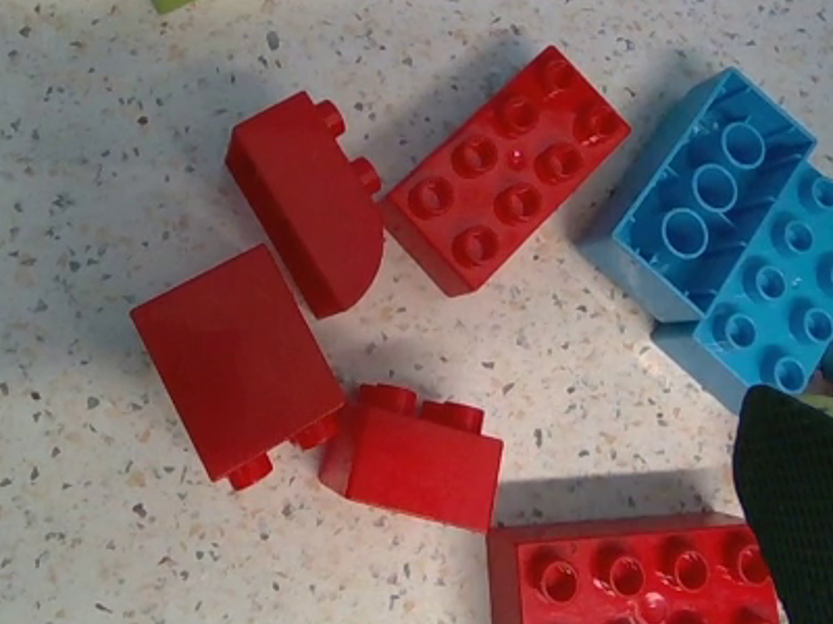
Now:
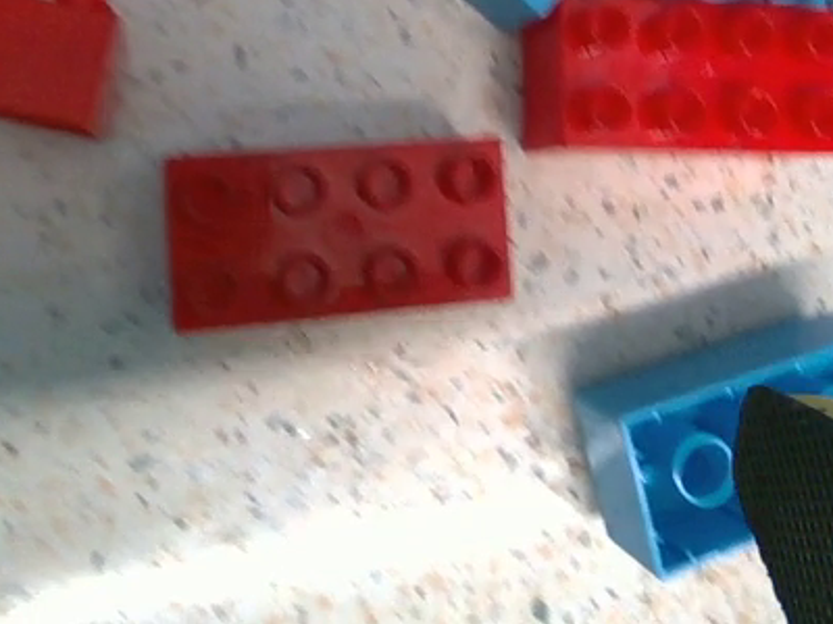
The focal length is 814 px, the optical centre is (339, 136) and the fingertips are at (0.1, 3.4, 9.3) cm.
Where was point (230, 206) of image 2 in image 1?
[551, 578]
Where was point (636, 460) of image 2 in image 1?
out of view
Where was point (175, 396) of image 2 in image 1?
out of view
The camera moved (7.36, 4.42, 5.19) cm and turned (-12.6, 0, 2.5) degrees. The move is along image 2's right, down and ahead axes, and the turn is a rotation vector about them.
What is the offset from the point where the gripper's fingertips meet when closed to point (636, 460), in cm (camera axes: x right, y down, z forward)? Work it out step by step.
In image 1: out of view, so can't triangulate
Estimated depth ≈ 15.2 cm
Right of the camera = (x - centre x) × depth / focal length = (636 - 339) × 15.2 / 814 = 5.5 cm
Down from the camera = (y - centre y) × depth / focal length = (460 - 136) × 15.2 / 814 = 6.1 cm
Offset = (right, down, depth) - fingertips = (5.5, 6.1, 15.2) - (0.1, 3.4, 9.3) = (5.4, 2.7, 5.9) cm
Between the fingers? no
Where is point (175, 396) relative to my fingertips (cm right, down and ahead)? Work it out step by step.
In image 1: out of view, so can't triangulate
Estimated depth ≈ 15.8 cm
Right of the camera = (x - centre x) × depth / focal length = (175 - 339) × 15.8 / 814 = -3.2 cm
Down from the camera = (y - centre y) × depth / focal length = (396 - 136) × 15.8 / 814 = 5.0 cm
Offset = (right, down, depth) - fingertips = (-3.2, 5.0, 15.8) - (0.1, 3.4, 9.3) = (-3.3, 1.6, 6.5) cm
Between the fingers? no
